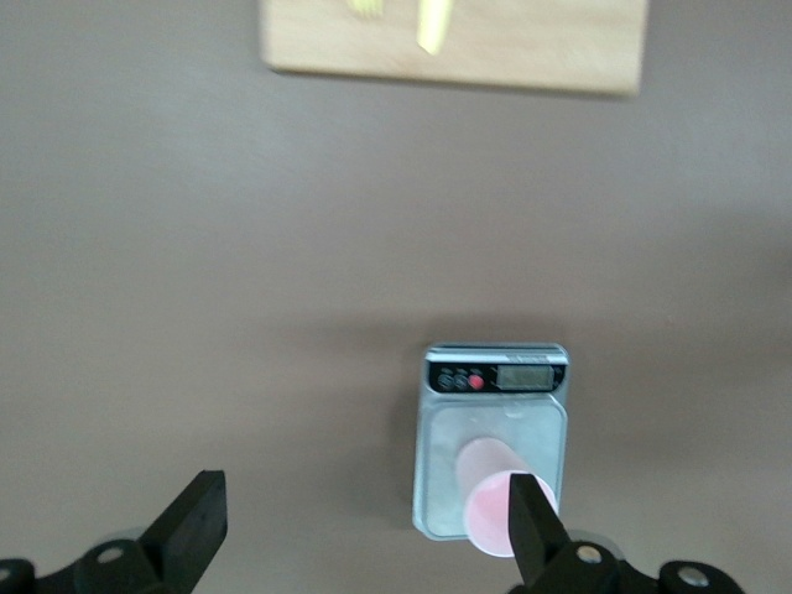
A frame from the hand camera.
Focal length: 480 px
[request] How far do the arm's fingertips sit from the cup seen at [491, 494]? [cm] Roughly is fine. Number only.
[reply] 25
